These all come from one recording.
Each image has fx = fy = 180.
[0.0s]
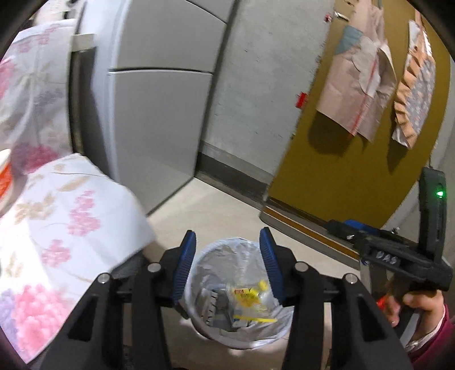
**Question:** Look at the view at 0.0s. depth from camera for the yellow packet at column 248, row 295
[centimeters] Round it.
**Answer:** Depth: 44 cm.

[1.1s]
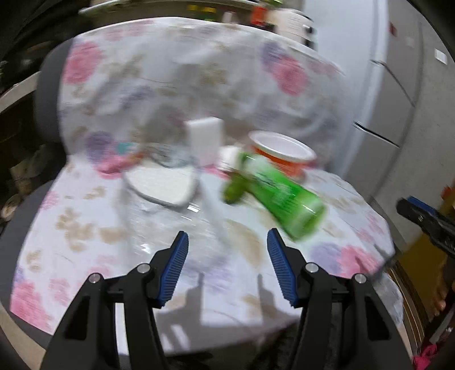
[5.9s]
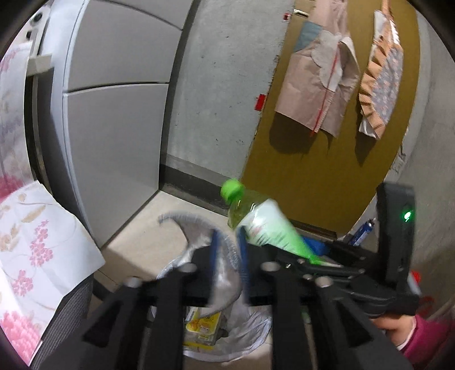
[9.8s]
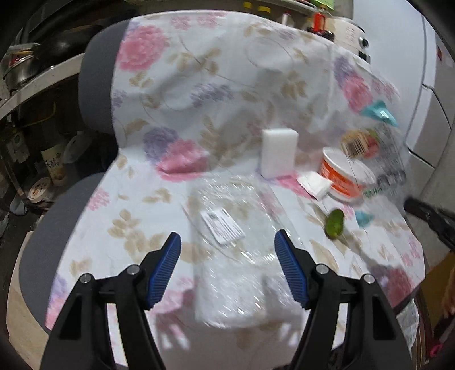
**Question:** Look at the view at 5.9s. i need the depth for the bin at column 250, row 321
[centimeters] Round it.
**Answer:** The camera is 35 cm from the bin at column 250, row 321.

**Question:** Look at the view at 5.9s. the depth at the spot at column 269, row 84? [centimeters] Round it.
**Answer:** Somewhere near 65 cm.

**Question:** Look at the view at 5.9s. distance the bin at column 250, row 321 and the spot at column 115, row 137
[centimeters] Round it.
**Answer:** 68 cm or so.

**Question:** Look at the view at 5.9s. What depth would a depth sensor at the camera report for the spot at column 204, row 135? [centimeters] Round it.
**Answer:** 84 cm from the camera.

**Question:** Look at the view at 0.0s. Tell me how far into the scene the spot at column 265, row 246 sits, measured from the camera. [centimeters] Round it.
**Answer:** Estimated at 10 cm.

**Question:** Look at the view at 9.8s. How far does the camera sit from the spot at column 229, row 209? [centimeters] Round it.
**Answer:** About 27 cm.

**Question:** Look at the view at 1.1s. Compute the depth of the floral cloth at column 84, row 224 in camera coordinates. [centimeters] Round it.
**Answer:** It's roughly 20 cm from the lens.

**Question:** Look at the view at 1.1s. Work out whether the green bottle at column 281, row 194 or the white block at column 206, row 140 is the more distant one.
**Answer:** Probably the white block.

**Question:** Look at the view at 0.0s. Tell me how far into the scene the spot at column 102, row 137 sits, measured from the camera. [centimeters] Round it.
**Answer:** The spot at column 102, row 137 sits about 43 cm away.

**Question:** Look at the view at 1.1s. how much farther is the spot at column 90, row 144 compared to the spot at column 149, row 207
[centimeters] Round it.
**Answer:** That's about 5 cm.

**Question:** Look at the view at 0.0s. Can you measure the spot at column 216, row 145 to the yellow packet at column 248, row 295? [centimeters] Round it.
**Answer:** Approximately 77 cm.

